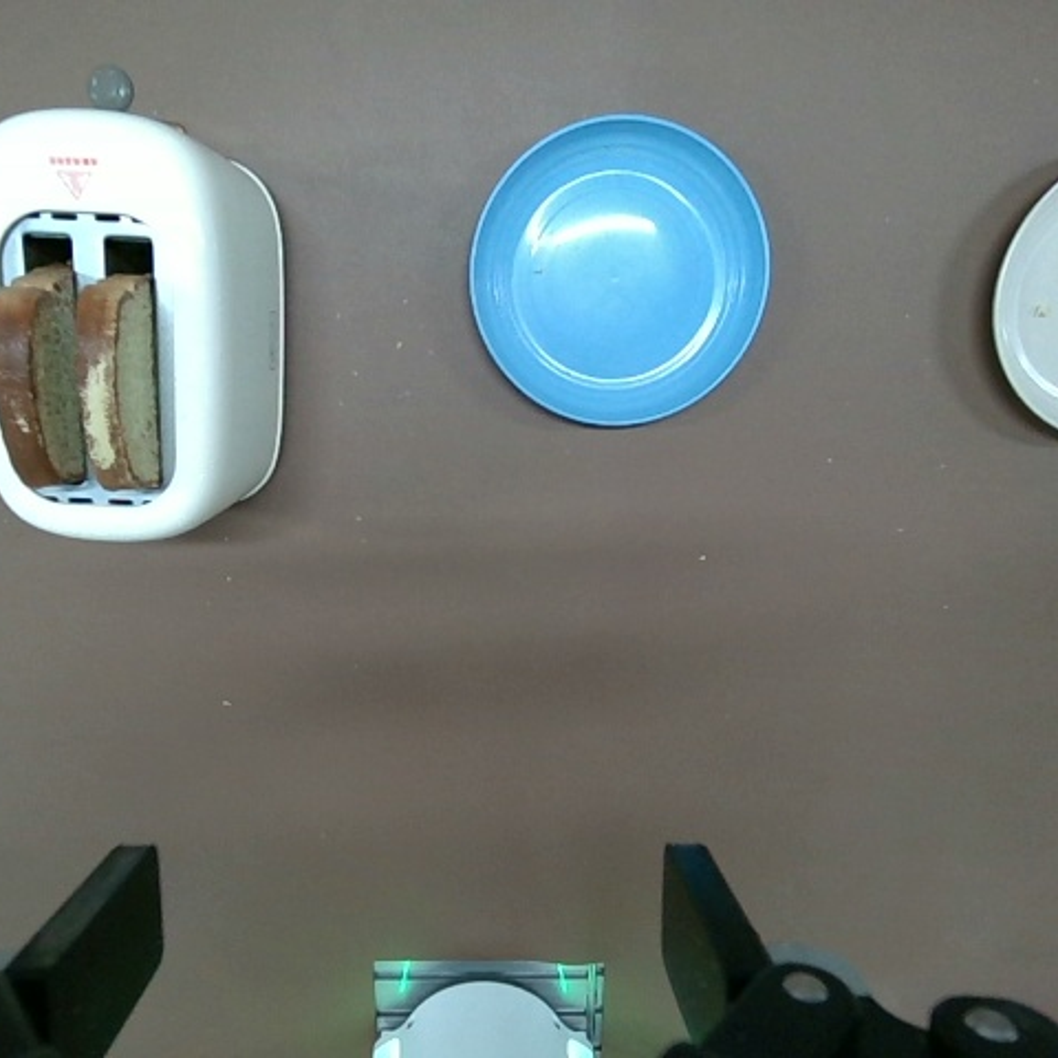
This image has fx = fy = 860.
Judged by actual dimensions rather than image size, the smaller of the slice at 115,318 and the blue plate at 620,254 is the slice.
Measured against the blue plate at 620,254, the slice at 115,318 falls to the left in the image.
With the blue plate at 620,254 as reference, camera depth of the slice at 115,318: closer.
